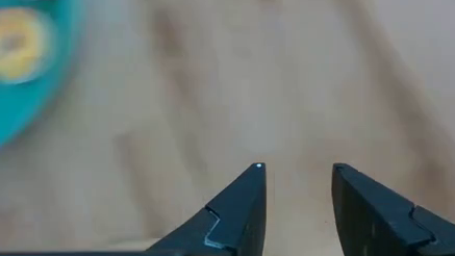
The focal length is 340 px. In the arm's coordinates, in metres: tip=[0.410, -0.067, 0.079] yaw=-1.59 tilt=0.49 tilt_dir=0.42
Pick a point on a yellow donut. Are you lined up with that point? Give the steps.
Yellow donut: pixel (15, 36)
Spot straight below the gripper: (324, 171)
Gap right in the image ≈ -0.190 m
Gap up in the image ≈ 0.081 m
Image right, in the arm's axes = (cos(yaw), sin(yaw)) = (cos(-1.59), sin(-1.59)) = (-0.019, -1.000)
Image up, in the arm's axes = (-sin(yaw), cos(yaw)) = (1.000, -0.019)
Move = gap right × image right + gap up × image up = -0.190 × (-0.019, -1.000) + 0.081 × (1.000, -0.019) = (0.085, 0.188) m
Target = tip + move = (0.410, -0.067) + (0.085, 0.188) = (0.495, 0.121) m
Length of the move = √(0.085² + 0.188²) = 0.206 m
Lined up (within 0.02 m)? 0.206 ≥ 0.02, so no
